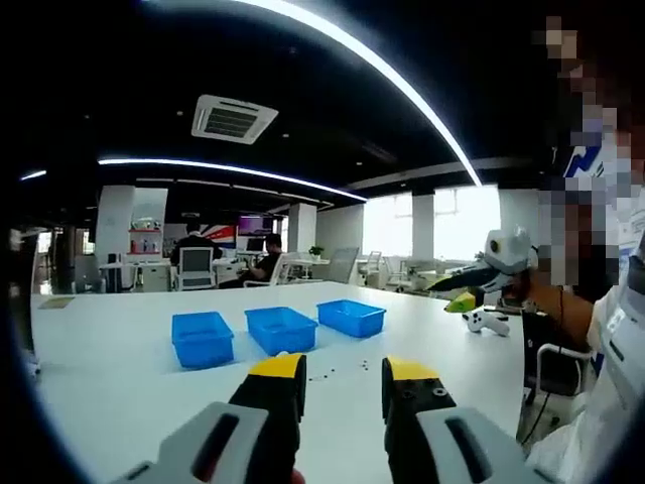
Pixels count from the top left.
pixel (197, 123) depth ... 1.67 m
pixel (197, 314) distance to camera ... 0.42 m
pixel (378, 213) camera distance ... 5.22 m
pixel (268, 128)/pixel (207, 396) farther from lens ... pixel (268, 128)
pixel (469, 159) distance from viewpoint ... 2.78 m
sensor-to-pixel (389, 119) distance ... 2.33 m
Euclidean distance pixel (268, 128) to pixel (207, 396) ... 3.09 m
d(pixel (378, 213), pixel (197, 123)) ... 4.44 m
